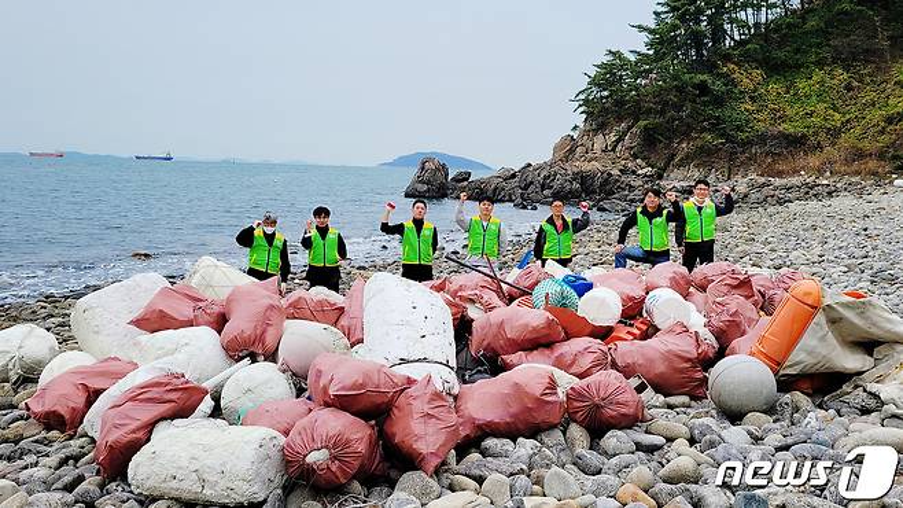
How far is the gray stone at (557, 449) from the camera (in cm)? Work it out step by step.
Opposite edges: (547, 430), (563, 467)
Actual size: about 23.2 cm
Apparent size = sqrt((563 - 547)^2 + (467 - 430)^2) = 40 px
Focal length: about 680 px
Distance from the camera = focal length * actual size / apparent size = 680 * 23.2 / 40 = 394.4 cm
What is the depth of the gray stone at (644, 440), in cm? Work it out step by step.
Opposite edges: (622, 431), (666, 443)
Actual size: about 26.1 cm
Apparent size = sqrt((666 - 622)^2 + (443 - 431)^2) = 46 px
Distance from the camera = focal length * actual size / apparent size = 680 * 26.1 / 46 = 385.8 cm
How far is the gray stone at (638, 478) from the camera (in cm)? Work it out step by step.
Opposite edges: (629, 471), (655, 483)
Actual size: about 14.1 cm
Apparent size = sqrt((655 - 629)^2 + (483 - 471)^2) = 29 px
Distance from the camera = focal length * actual size / apparent size = 680 * 14.1 / 29 = 330.6 cm
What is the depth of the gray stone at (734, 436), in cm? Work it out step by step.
Opposite edges: (720, 432), (753, 442)
Actual size: about 19.9 cm
Apparent size = sqrt((753 - 720)^2 + (442 - 432)^2) = 34 px
Distance from the camera = focal length * actual size / apparent size = 680 * 19.9 / 34 = 398.0 cm
